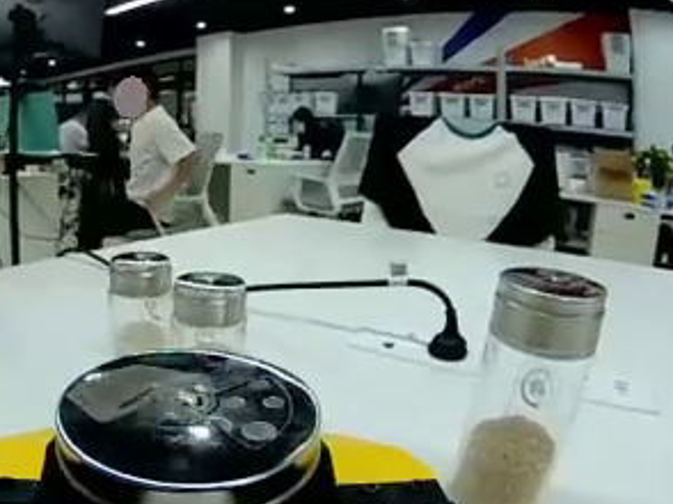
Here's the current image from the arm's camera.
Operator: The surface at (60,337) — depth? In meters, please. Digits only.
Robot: 0.37
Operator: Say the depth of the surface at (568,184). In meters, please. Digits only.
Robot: 2.73
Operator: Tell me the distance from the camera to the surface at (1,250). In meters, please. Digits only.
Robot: 1.72
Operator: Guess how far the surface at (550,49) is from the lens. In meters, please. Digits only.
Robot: 4.41
